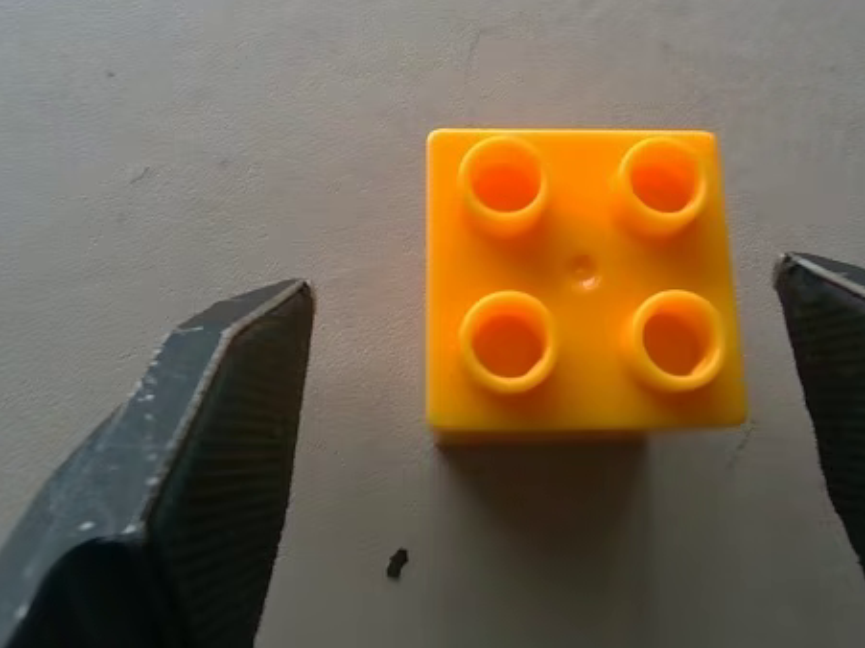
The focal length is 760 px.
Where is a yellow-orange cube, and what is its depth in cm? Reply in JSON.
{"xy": [584, 284], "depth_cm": 9.1}
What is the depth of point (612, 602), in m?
0.10
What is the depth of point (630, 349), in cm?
8.7
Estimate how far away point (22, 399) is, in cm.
11.2
